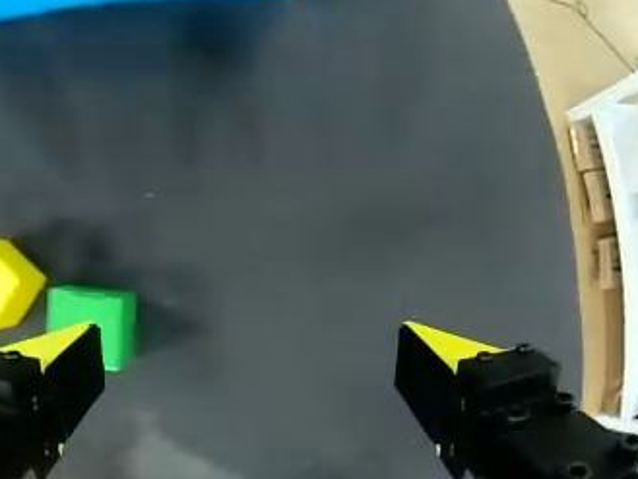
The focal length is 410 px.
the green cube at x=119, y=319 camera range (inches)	5.5
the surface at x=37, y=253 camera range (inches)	6.2
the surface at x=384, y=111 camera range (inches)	8.0
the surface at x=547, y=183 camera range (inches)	8.8
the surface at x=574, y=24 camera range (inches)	50.3
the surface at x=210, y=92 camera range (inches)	7.2
